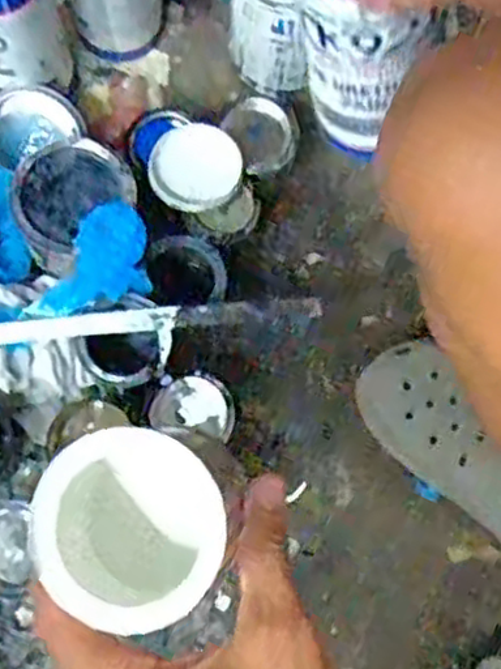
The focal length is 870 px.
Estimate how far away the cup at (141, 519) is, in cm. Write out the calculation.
Edges: (129, 426), (127, 637)
Actual size ≈ 8.5 cm
Apparent size = √((129 - 127)² + (637 - 426)²) = 211 px
Distance = focal length · actual size / apparent size = 870 · 8.5 / 211 = 35.0 cm
